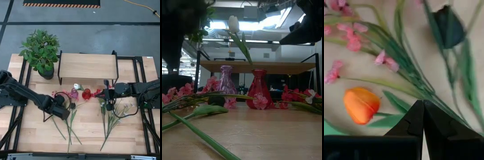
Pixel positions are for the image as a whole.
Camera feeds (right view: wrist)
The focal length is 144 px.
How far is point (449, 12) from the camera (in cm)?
16.6
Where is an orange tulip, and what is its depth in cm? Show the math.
Location: (361, 104)
Endpoints: (345, 91), (373, 115)
Size in pixels = √((373 − 345)² + (115 − 91)²) = 37 px
Real size ≈ 4.5 cm
Depth = focal length × real size ÷ size in pixels = 144 × 4.5 ÷ 37 = 17.5 cm
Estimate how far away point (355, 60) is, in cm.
18.6
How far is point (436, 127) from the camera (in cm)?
6.8
